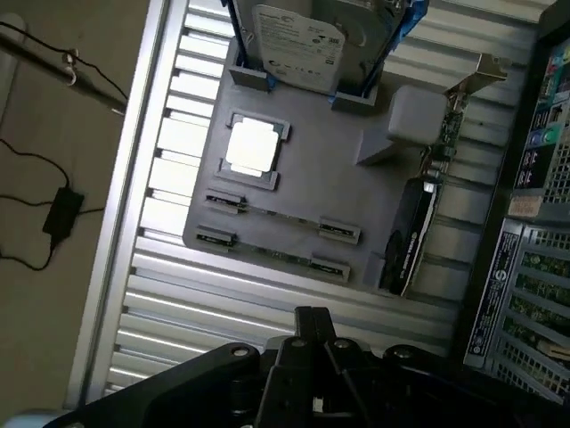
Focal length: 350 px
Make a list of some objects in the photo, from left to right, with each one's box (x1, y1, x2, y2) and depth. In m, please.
- black power adapter: [43, 187, 85, 250], 1.161 m
- gray plastic tray: [183, 62, 419, 288], 0.331 m
- silver hard drive: [231, 0, 410, 95], 0.236 m
- black graphics card: [379, 178, 438, 296], 0.261 m

